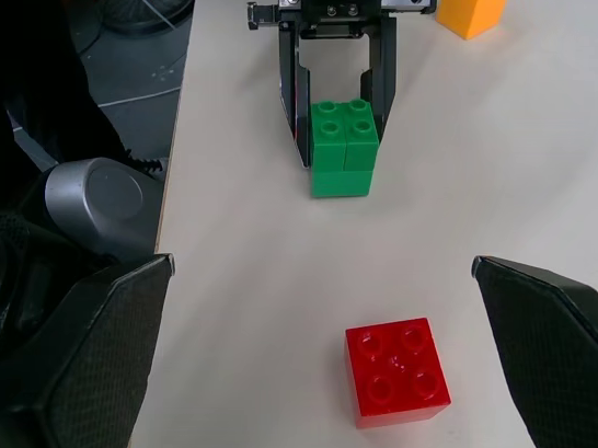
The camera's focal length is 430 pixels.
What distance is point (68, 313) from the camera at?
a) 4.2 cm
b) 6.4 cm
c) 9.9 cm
b
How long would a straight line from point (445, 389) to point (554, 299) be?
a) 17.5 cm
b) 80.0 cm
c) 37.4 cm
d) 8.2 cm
d
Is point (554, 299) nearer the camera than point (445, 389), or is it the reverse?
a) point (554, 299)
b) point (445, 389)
a
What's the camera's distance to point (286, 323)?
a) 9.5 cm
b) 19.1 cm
b
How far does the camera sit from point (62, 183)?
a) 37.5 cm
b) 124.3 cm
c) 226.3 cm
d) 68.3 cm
a
